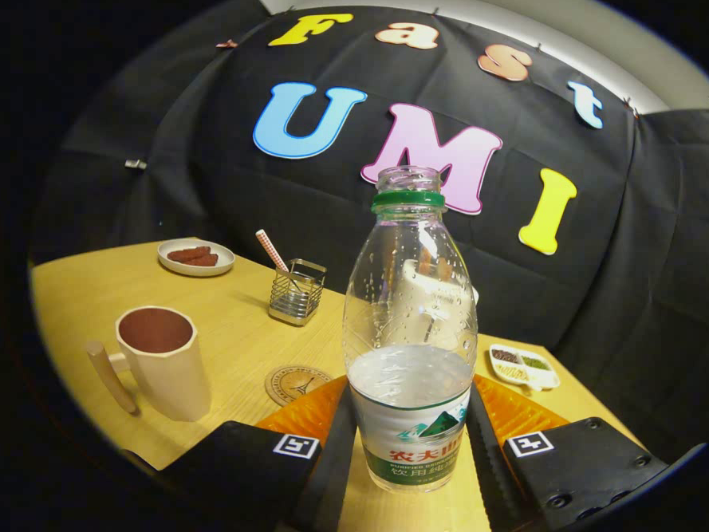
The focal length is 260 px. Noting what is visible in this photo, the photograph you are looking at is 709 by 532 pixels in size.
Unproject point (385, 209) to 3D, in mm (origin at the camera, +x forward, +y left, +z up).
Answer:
(106, -12, 27)

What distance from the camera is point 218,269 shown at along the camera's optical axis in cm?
54.7

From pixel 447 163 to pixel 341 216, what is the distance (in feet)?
1.07

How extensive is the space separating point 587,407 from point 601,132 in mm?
1062

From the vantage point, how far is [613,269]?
563mm

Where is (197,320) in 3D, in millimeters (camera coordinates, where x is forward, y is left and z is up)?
(361, 262, -96)

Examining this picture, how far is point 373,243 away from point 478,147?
68.9 centimetres

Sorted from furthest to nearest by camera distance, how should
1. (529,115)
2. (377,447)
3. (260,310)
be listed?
(529,115) > (260,310) > (377,447)

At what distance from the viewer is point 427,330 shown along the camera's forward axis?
94 mm

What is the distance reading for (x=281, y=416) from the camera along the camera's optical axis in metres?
0.10

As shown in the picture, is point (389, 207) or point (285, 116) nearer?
point (389, 207)

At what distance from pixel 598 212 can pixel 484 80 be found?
649 mm

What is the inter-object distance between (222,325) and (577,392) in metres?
0.70

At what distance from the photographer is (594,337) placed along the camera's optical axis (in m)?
0.59

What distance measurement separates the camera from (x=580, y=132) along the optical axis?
531 mm

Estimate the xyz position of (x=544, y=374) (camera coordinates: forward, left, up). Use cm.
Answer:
(39.1, -37.7, -26.5)

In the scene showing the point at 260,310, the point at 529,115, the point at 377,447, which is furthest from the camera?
the point at 529,115

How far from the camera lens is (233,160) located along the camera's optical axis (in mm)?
705

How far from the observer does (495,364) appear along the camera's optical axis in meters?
0.42

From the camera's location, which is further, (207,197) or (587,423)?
(207,197)

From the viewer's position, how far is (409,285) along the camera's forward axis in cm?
9.6

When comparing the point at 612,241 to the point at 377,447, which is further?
the point at 612,241

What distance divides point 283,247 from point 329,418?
26.48 inches
